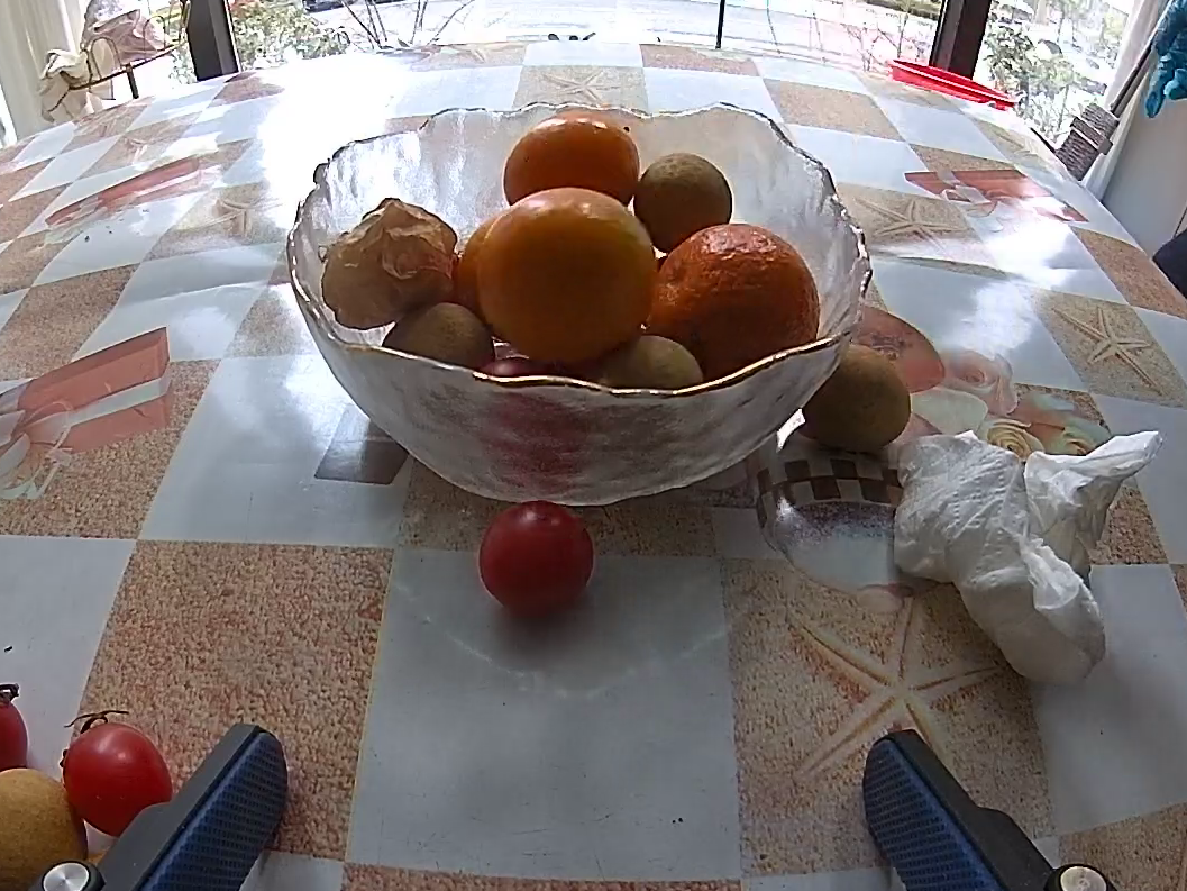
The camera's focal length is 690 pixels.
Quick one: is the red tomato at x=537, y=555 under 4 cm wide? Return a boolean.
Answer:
true
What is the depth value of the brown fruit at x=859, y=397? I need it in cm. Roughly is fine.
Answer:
14 cm
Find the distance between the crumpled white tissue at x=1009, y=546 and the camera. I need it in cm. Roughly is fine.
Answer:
11 cm
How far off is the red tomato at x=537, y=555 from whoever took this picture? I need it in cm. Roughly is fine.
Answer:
12 cm
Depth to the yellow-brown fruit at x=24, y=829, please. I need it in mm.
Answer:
80 mm
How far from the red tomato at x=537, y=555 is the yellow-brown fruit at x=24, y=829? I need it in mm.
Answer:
103 mm
